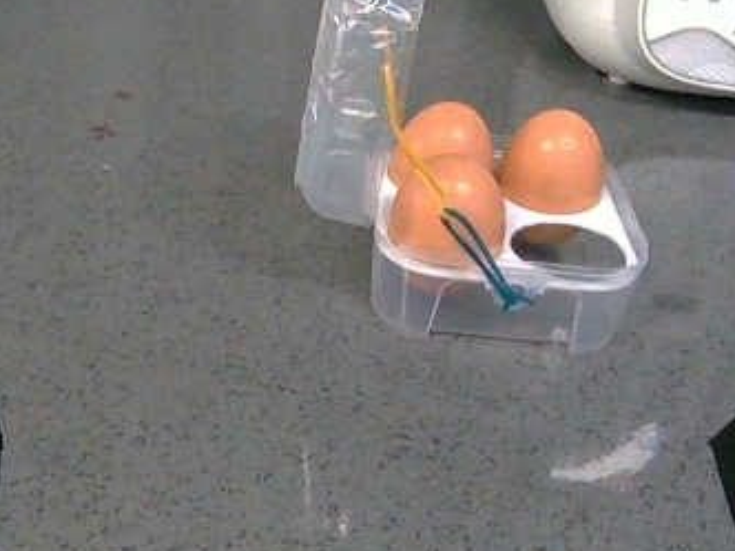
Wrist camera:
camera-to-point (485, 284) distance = 0.316m
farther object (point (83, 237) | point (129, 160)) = Point (129, 160)
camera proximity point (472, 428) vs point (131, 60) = Point (472, 428)
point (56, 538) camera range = 0.243m
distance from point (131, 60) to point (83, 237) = 0.204m
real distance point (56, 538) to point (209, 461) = 0.051m
